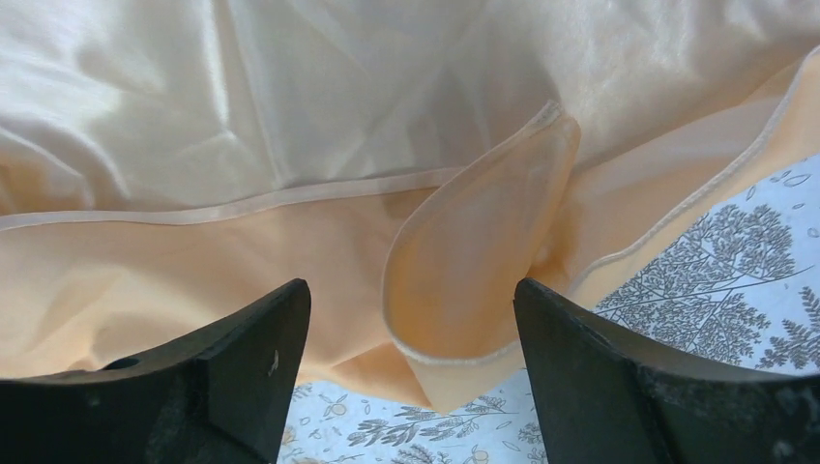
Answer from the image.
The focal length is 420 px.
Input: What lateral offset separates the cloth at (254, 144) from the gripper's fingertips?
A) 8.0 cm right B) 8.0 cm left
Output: B)
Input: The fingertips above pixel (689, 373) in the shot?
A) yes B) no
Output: A)
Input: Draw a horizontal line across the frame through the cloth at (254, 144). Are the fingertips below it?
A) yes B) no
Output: A)
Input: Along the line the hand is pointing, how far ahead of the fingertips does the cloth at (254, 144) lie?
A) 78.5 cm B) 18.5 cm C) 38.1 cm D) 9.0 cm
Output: D)
